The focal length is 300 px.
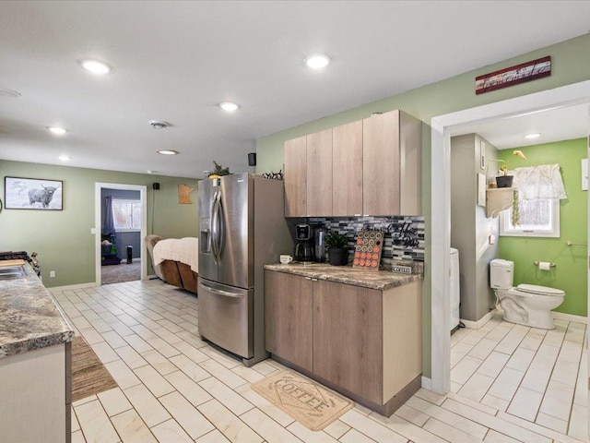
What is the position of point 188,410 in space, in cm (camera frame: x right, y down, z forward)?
(-76, 134, 216)

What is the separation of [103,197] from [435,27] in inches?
420

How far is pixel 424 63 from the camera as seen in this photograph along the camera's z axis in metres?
2.09

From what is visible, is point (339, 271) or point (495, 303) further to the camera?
point (495, 303)

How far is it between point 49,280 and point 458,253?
7.02 m

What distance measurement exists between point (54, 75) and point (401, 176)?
2667 millimetres

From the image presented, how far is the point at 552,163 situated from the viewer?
4117 mm

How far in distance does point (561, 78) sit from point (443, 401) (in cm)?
231

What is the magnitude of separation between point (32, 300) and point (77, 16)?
1.49 metres

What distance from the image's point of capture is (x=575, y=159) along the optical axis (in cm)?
396

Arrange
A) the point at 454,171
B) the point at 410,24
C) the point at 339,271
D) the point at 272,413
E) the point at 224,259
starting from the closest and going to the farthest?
the point at 410,24, the point at 272,413, the point at 339,271, the point at 224,259, the point at 454,171

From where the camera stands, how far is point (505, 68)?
2055 millimetres

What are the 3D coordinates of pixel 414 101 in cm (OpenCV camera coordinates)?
(99, -99, 250)

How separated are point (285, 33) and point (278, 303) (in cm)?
211

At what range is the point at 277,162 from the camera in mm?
3715

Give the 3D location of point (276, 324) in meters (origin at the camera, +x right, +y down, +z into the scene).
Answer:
(-0.18, 0.95, 2.80)

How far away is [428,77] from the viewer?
230cm

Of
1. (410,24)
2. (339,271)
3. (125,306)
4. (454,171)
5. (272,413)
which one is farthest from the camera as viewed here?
(125,306)

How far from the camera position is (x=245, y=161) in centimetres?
566

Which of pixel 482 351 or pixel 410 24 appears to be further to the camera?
pixel 482 351

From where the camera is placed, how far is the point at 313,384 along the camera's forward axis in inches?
97.6

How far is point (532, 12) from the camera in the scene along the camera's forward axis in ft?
5.18

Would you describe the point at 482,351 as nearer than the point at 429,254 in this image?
No
